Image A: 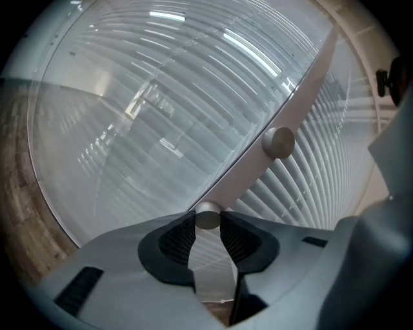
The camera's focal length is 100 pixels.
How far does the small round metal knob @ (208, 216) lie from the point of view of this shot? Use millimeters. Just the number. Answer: 93
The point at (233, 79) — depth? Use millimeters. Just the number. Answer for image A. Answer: 97
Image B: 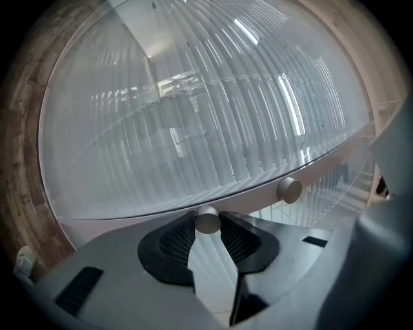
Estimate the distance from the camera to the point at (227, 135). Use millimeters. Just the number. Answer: 109
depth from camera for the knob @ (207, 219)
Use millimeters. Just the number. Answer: 93
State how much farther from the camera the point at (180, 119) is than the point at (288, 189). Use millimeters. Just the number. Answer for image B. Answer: 27
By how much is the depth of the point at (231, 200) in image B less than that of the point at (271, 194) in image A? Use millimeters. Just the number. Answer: 37
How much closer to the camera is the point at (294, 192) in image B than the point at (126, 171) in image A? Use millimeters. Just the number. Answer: 29
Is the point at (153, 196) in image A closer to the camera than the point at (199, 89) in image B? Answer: No.
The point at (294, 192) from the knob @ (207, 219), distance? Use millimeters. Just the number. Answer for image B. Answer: 103
